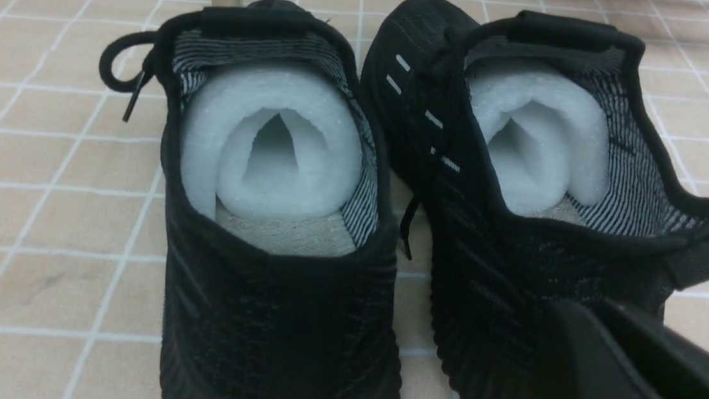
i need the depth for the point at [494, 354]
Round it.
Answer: ~0.20 m
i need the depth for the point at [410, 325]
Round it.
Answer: ~0.24 m
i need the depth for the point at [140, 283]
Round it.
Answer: ~0.25 m
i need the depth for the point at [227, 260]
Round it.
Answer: ~0.16 m
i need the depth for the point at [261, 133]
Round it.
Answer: ~0.25 m
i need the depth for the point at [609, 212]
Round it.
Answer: ~0.24 m
